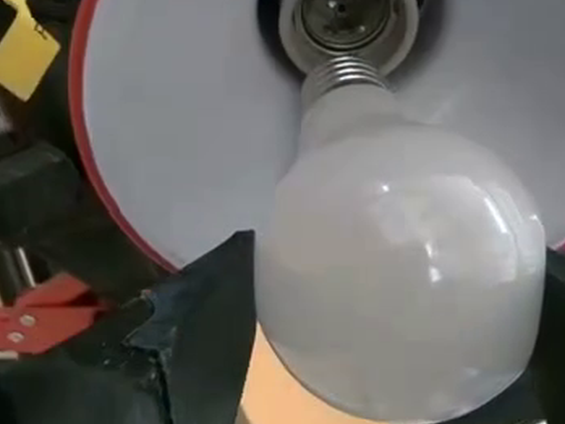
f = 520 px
1. How wide does the hand have to open to take the pale white lightbulb?
4.9 centimetres, roughly.
